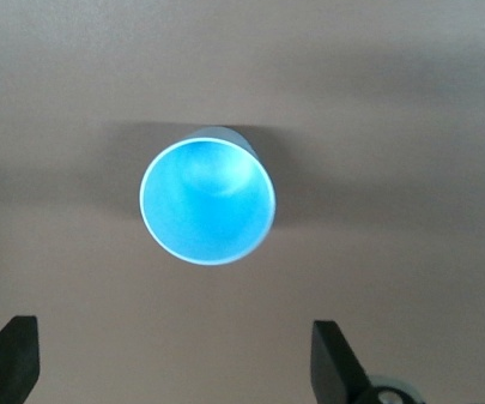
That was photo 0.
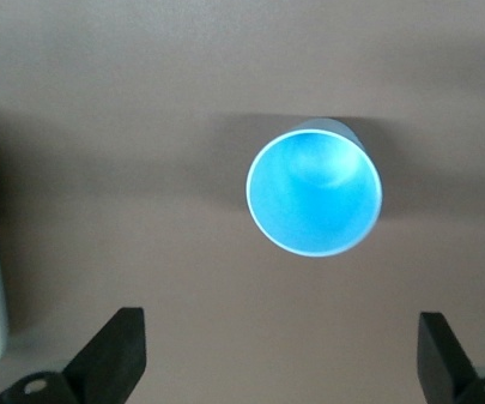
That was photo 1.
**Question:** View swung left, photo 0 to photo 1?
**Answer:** yes

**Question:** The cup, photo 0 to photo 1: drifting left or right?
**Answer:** right

